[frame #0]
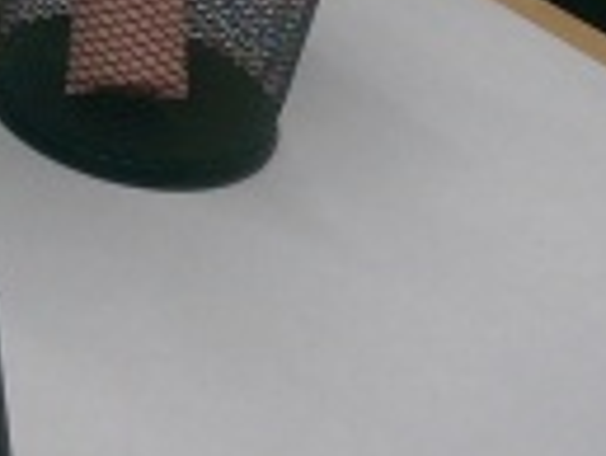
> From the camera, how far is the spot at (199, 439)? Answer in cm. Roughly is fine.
21 centimetres
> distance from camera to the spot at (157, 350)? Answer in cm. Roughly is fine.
22 centimetres
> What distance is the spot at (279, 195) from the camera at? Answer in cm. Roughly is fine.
28 centimetres
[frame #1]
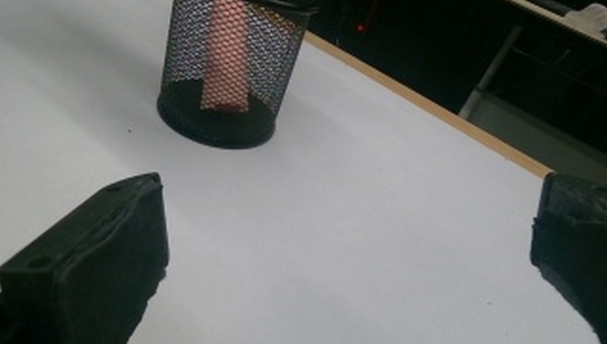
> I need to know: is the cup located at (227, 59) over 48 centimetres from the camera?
no
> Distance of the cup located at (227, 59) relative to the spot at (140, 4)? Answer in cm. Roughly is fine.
25 centimetres
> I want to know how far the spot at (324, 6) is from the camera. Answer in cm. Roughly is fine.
153 centimetres
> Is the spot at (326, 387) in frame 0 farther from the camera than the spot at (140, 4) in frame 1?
no
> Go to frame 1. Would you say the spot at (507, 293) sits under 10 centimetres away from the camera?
no
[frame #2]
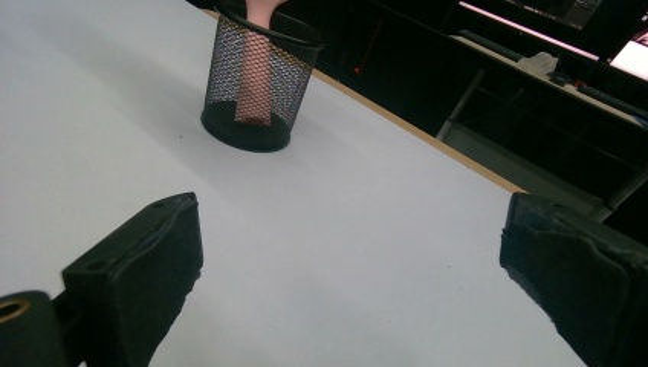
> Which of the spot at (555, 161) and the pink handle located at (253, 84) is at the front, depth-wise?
the pink handle located at (253, 84)
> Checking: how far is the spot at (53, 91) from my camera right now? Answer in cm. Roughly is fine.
26 centimetres
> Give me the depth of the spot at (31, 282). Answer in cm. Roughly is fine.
14 centimetres
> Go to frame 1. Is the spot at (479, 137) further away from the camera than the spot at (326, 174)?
yes
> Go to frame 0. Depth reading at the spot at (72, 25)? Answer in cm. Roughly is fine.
25 centimetres
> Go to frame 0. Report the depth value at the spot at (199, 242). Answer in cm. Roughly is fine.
26 centimetres
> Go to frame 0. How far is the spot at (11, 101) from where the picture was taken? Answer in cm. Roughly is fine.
27 centimetres
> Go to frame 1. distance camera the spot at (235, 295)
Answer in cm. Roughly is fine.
18 centimetres
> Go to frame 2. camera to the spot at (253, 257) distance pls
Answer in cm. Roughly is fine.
20 centimetres
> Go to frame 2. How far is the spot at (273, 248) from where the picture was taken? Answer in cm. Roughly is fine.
21 centimetres
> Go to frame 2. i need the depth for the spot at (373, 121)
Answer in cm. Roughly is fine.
44 centimetres
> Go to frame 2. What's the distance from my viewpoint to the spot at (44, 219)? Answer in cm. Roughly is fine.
17 centimetres
